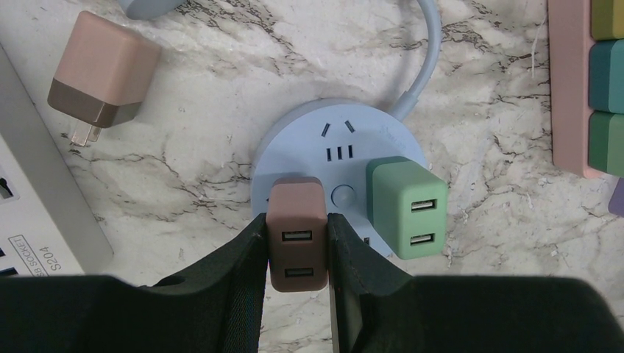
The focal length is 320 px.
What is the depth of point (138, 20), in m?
0.17
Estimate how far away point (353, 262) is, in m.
0.09
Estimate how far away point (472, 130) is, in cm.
22.2
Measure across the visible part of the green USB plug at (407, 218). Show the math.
Actual span ≈ 5.2 cm
Edges: (407, 159), (407, 259)
Span in the image = 259 − 159 = 100 px
